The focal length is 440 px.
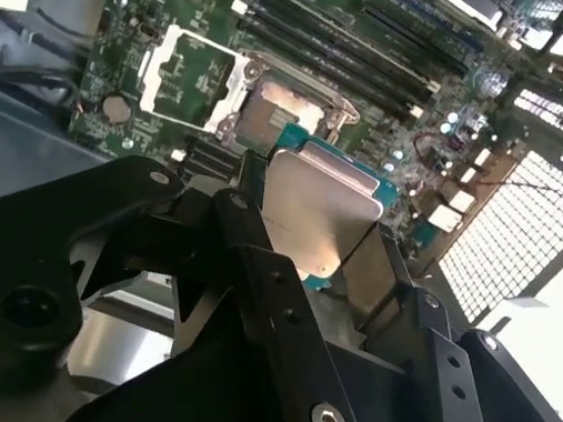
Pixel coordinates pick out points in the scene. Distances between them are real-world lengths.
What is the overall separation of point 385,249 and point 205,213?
0.195 feet

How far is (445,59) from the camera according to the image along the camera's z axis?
1.034 ft

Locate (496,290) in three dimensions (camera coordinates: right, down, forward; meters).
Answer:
(0.141, 0.052, 0.279)

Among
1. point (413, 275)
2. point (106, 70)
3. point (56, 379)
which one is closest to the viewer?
point (56, 379)

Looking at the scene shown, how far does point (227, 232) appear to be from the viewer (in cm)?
9.7

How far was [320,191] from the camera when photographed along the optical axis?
0.142 m

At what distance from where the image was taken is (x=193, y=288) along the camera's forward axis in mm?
105

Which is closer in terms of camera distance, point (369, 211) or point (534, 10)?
point (369, 211)

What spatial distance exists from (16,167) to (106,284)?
0.313 metres

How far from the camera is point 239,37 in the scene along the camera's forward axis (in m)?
0.315

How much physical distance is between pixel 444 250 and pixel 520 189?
0.078 m

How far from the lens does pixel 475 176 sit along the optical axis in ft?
1.123

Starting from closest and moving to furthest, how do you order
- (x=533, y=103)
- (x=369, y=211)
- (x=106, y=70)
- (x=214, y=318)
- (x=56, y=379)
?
(x=56, y=379), (x=214, y=318), (x=369, y=211), (x=533, y=103), (x=106, y=70)

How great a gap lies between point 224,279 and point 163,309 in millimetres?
161

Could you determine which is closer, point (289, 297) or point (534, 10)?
point (289, 297)

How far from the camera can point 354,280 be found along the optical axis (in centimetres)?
14.5

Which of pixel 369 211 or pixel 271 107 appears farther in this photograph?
pixel 271 107

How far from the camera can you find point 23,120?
34.4 centimetres

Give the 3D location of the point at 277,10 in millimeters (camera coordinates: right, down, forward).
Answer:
(-3, -137, 305)

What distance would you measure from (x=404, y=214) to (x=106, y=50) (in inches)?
10.51

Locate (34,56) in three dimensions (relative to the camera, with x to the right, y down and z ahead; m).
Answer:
(-0.187, -0.117, 0.342)

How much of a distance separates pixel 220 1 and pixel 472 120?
207mm

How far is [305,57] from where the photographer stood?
1.046ft
